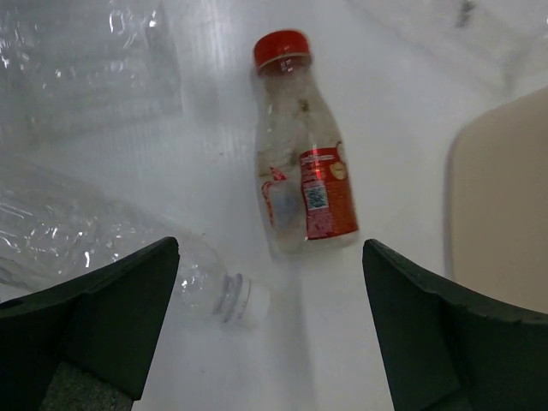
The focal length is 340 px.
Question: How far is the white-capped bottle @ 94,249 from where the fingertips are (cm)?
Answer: about 14.5 centimeters

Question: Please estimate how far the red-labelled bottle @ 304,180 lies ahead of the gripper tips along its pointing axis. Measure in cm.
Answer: about 6.5 centimeters

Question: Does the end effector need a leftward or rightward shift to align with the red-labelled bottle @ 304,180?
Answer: right

